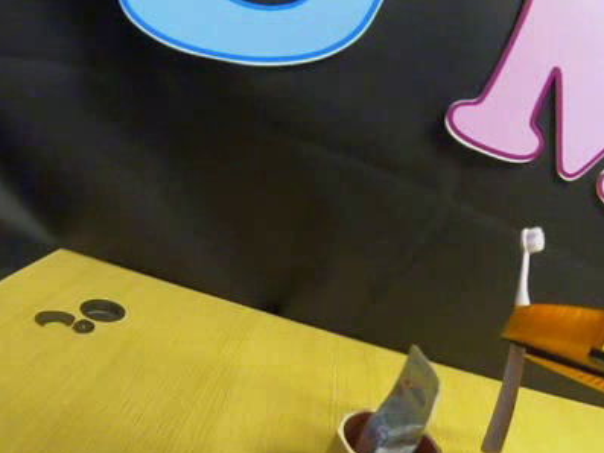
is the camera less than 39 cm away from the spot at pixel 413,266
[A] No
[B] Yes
A

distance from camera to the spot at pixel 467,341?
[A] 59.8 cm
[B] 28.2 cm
A

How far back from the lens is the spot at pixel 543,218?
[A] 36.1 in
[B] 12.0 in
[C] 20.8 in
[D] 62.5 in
C

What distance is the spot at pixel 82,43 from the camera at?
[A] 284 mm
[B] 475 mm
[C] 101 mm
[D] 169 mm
B

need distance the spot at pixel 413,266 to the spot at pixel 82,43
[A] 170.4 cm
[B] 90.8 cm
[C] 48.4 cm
C

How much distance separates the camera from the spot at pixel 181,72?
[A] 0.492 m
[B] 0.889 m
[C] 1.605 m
A

